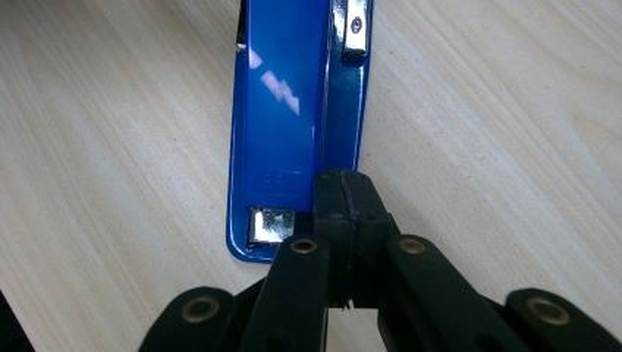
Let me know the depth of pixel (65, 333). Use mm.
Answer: Its depth is about 136 millimetres.
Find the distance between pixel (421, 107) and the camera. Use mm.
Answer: The depth is 138 millimetres.
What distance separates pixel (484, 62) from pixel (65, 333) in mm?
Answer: Approximately 216 millimetres.
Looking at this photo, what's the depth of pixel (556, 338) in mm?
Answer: I'd say 48 millimetres.
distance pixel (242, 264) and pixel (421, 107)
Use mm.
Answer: Approximately 102 millimetres.
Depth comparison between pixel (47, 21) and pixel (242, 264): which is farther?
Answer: Pixel (47, 21), it's more distant.
